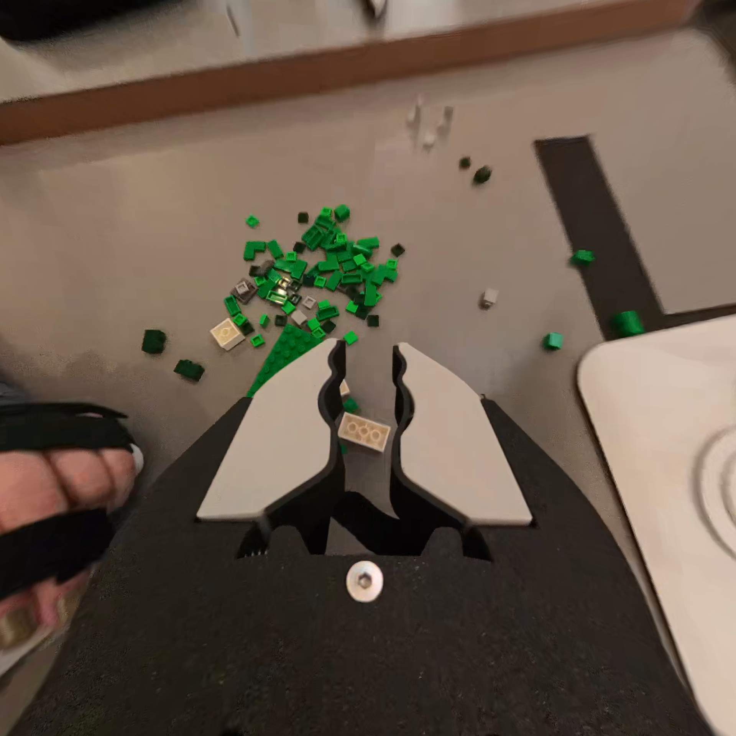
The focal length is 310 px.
### Compute the depth of the black tape strip located at (597,223) in camera coordinates.
Around 245 mm.

### Not the pixel distance, the real one: how far is the black tape strip located at (597,223) from pixel (7,227)?
Around 494 mm.

### Can you tell me whether pixel (61,434) or pixel (345,147) is closer to the camera?
Pixel (61,434).

### Of pixel (7,227) and the tan brick located at (363,432), which sits deeper in the scene?
Pixel (7,227).

### please estimate depth for pixel (333,245)
Around 241 mm.

